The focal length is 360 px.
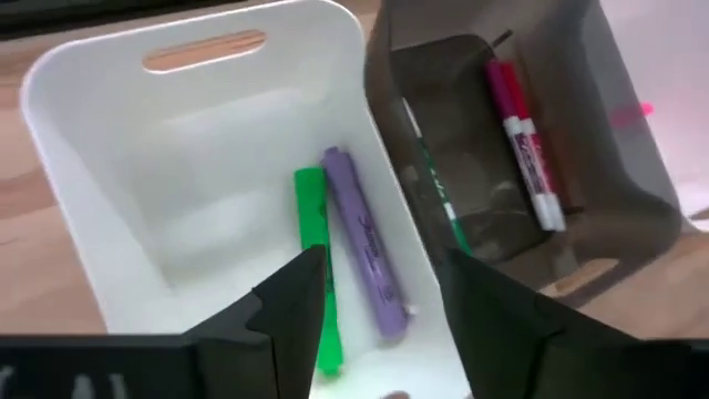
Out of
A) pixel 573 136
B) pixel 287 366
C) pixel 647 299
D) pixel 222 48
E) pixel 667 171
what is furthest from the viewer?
pixel 647 299

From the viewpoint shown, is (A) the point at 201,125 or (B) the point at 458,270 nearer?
(B) the point at 458,270

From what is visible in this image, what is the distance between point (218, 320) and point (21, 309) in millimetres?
200

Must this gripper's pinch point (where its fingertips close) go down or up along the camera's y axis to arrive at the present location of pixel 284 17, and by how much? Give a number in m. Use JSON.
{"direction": "up", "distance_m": 0.106}

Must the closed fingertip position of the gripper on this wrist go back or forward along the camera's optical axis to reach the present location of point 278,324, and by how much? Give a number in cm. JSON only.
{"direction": "back", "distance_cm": 4.9}

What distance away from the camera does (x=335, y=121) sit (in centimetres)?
23.2

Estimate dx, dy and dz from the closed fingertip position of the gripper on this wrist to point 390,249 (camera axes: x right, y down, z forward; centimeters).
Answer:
(1.0, 1.0, 11.0)

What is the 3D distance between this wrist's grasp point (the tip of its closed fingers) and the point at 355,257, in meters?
0.12

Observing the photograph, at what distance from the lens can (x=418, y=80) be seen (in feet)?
0.86

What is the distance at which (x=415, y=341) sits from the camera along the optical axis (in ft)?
0.76

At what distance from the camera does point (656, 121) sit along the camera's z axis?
0.32 meters

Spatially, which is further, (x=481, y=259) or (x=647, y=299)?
(x=647, y=299)

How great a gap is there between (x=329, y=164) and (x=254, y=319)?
168mm

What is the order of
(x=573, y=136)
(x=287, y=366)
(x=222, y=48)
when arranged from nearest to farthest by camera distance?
1. (x=287, y=366)
2. (x=222, y=48)
3. (x=573, y=136)

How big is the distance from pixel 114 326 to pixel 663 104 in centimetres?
42.6

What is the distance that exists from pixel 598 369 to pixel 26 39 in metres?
0.29

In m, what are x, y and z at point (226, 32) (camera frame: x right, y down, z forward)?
(-0.059, -0.077, 0.161)

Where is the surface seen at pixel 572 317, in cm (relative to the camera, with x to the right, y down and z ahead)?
(3.9, 2.1, 6.5)

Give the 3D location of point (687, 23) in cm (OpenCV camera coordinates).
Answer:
(27.0, -14.6, 29.2)

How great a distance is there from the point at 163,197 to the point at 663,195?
0.30 meters

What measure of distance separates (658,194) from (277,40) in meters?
0.24

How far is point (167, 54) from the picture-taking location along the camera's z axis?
165 millimetres

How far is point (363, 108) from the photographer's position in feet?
0.62

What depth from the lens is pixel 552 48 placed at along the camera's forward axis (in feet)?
0.83

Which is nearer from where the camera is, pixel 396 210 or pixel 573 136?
pixel 396 210

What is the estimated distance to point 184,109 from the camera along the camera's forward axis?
0.665 ft

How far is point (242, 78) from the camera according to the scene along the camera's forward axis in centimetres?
20.1
